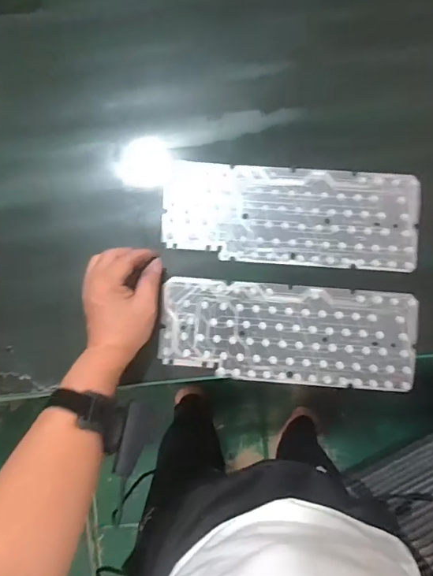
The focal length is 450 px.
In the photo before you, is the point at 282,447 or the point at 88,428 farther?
the point at 282,447

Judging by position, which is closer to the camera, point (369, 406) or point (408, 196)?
point (408, 196)

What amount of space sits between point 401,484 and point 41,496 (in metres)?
0.914

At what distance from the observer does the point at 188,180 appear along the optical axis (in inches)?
20.50

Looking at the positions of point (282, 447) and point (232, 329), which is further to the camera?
point (282, 447)

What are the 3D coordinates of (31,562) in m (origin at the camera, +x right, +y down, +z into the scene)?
(-0.129, 0.190, 0.319)

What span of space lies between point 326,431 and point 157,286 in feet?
3.300

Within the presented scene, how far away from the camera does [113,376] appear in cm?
44.4

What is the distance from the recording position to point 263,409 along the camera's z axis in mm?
1279

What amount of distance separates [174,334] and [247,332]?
0.083 m

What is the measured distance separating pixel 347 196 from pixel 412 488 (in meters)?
0.770

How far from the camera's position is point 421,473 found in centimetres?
102.4

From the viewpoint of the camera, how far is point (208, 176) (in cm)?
52.1

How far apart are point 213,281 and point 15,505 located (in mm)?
289

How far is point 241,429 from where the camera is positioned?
1285 mm

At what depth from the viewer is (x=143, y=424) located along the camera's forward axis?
4.029ft

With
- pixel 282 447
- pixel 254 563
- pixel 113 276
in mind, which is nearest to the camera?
pixel 254 563

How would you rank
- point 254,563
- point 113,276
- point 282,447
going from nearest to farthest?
point 254,563
point 113,276
point 282,447

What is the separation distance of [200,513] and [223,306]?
9.12 inches

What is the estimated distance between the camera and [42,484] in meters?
0.354

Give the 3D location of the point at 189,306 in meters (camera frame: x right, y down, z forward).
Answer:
(-0.031, 0.021, 0.520)

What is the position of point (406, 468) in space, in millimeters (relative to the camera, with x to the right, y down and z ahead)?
(424, 403, 1055)

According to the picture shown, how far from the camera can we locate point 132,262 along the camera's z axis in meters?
0.477
